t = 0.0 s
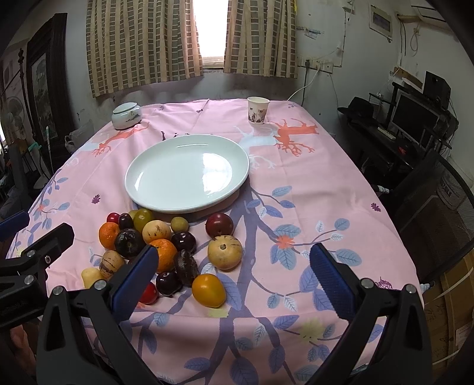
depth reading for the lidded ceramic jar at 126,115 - 22.5 inches
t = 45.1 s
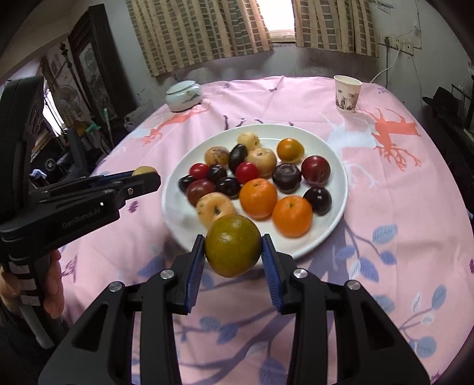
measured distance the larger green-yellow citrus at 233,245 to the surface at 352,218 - 6.8 inches
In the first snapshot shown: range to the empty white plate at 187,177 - 14.2 inches
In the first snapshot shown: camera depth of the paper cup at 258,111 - 21.0 inches
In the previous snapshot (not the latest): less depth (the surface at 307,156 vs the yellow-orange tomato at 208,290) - the yellow-orange tomato at 208,290
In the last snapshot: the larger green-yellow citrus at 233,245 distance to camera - 4.1 inches
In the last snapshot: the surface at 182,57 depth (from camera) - 38.3 inches
